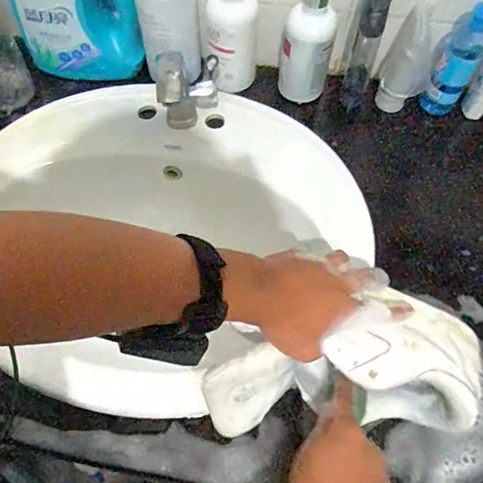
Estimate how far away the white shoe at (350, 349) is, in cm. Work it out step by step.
Edges: (203, 377), (481, 372)
Actual size across the view ≈ 26.0 cm
Size in pixels = √((481 − 203)² + (377 − 372)²) = 278 px
Focal length ≈ 460 px
Depth = focal length × actual size ÷ size in pixels = 460 × 26.0 ÷ 278 = 43.0 cm
